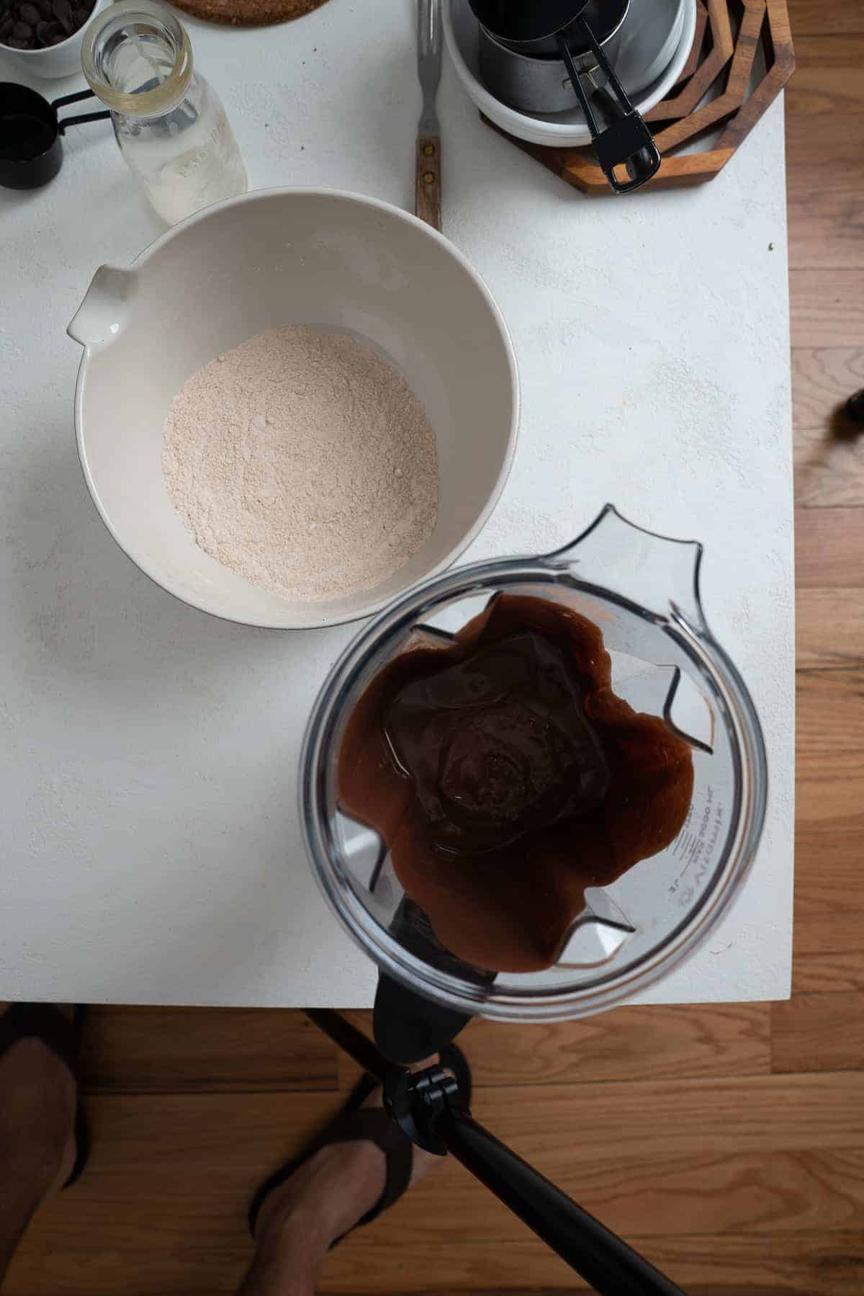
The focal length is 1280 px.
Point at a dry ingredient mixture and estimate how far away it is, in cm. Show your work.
Pixel: (302, 463)
Edge pixels: (188, 380), (419, 546)
Size in the image = √((419 - 188)² + (546 - 380)²) = 284 px
Physical size ≈ 14.7 cm
Depth = focal length · physical size / size in the image = 1280 · 14.7 / 284 = 66.3 cm
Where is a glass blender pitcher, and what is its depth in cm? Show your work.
Pixel: (651, 684)
Edge pixels: (410, 1057), (690, 544)
Size in the image = √((690 - 410)² + (1057 - 544)²) = 584 px
Physical size ≈ 25.0 cm
Depth = focal length · physical size / size in the image = 1280 · 25.0 / 584 = 54.8 cm
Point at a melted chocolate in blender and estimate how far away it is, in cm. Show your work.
Pixel: (509, 779)
Edge pixels: (494, 600), (530, 968)
Size in the image = √((530 - 494)² + (968 - 600)²) = 370 px
Physical size ≈ 16.5 cm
Depth = focal length · physical size / size in the image = 1280 · 16.5 / 370 = 57.1 cm
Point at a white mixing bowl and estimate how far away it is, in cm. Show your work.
Pixel: (279, 290)
Edge pixels: (77, 415), (504, 325)
Size in the image = √((504 - 77)² + (415 - 325)²) = 436 px
Physical size ≈ 21.6 cm
Depth = focal length · physical size / size in the image = 1280 · 21.6 / 436 = 63.4 cm
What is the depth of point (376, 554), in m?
0.654
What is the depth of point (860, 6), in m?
0.886
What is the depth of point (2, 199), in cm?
67.7
